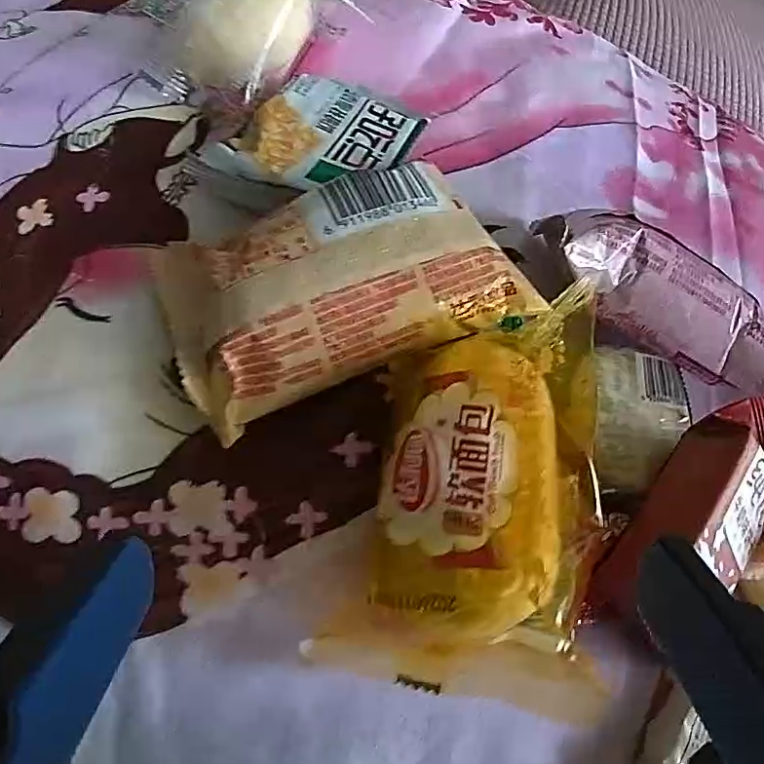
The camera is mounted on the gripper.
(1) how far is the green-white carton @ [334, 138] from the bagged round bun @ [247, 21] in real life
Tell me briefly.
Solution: Around 0.057 m.
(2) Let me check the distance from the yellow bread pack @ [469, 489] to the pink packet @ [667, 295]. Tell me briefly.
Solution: Close to 0.097 m.
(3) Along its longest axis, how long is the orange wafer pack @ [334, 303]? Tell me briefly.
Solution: Estimated 0.090 m.
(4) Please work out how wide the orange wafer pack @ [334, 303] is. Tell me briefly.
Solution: Something like 0.050 m.
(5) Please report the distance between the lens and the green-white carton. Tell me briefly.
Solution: Around 0.189 m.
